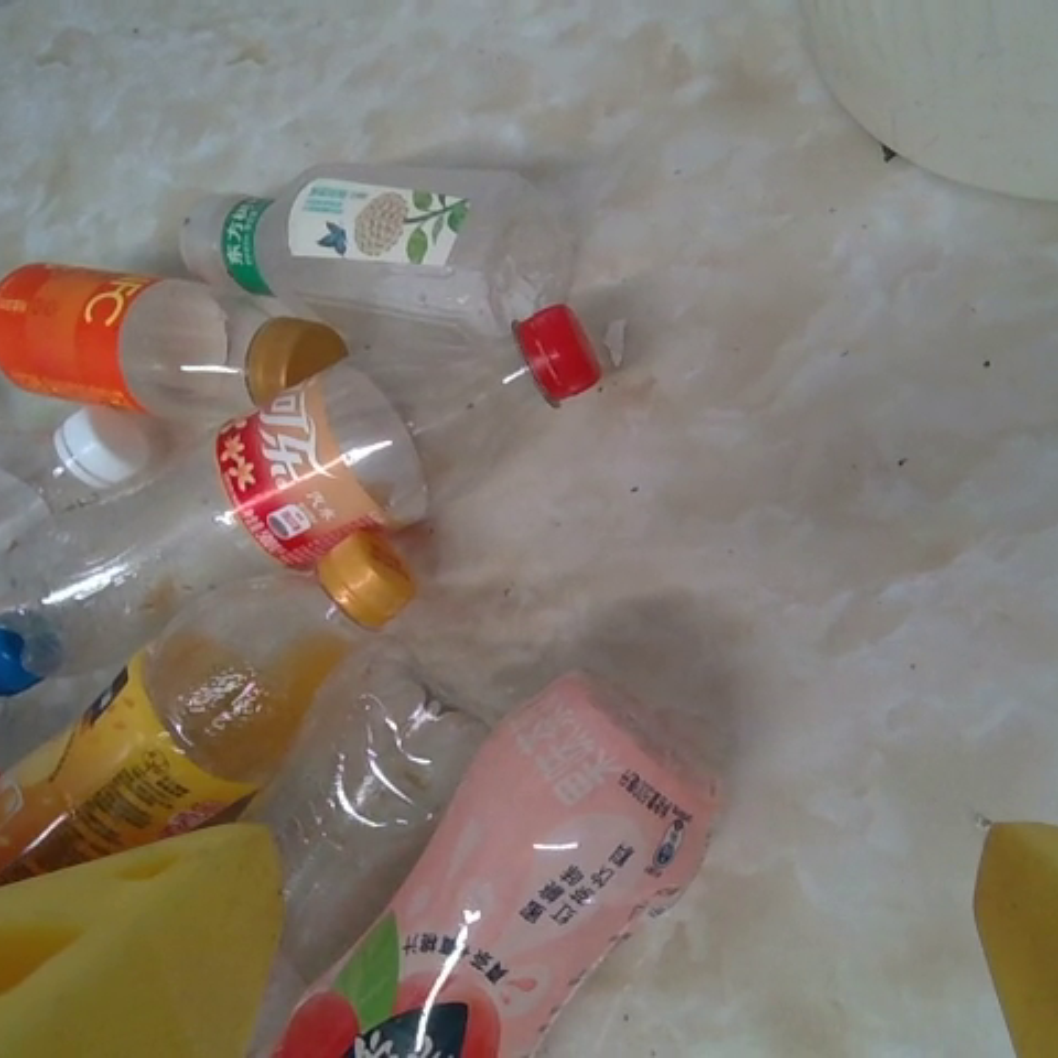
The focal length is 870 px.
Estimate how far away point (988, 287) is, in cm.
28.2
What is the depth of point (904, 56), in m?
0.251
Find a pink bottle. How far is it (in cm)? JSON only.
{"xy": [580, 816], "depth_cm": 21.4}
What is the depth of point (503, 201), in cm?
29.5
